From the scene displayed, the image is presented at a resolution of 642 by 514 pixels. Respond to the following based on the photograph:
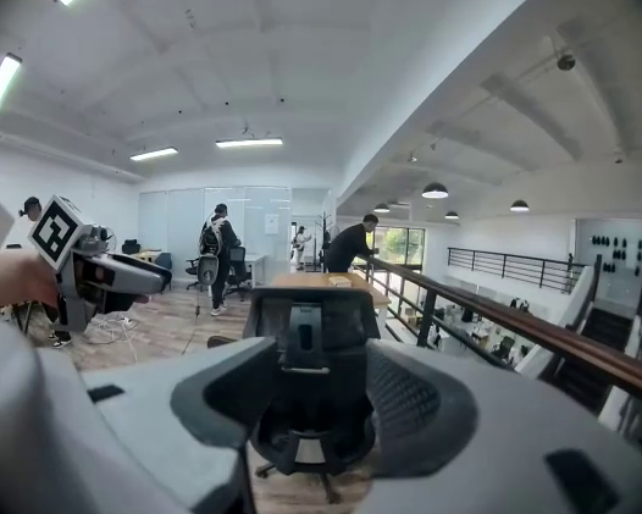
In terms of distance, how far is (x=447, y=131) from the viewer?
303.5cm

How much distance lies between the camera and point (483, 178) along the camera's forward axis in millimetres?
4763

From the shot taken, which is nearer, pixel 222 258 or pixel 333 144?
pixel 222 258

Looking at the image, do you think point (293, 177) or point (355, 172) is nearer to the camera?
point (355, 172)

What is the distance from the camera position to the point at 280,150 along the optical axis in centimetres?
387.1

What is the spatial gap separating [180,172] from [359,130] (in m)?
4.353

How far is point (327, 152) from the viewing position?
13.049ft

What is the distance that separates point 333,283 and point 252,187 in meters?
3.366

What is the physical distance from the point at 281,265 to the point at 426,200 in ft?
20.376

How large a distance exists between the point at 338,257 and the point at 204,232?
6.288 ft

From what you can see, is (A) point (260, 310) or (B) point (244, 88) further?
(B) point (244, 88)

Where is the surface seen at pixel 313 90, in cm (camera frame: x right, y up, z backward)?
(-13.9, 281.8, -246.8)

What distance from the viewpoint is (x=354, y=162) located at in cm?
271.9

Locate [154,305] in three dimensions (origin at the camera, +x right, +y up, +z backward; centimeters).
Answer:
(-286.6, -86.1, -248.6)

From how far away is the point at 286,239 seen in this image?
419.0 centimetres

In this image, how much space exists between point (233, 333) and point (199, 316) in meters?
0.790

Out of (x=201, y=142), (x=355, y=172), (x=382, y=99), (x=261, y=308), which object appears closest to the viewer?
(x=261, y=308)

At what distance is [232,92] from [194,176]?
7.562ft

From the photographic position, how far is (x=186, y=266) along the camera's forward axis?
13.138ft

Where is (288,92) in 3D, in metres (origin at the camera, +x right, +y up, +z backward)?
(-0.561, 2.822, -2.478)

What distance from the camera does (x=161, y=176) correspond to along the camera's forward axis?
144.23 inches

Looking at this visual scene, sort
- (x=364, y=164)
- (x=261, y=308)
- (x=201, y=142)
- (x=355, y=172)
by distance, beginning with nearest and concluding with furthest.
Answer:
(x=261, y=308) → (x=364, y=164) → (x=355, y=172) → (x=201, y=142)

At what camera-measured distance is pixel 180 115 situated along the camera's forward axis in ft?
8.605
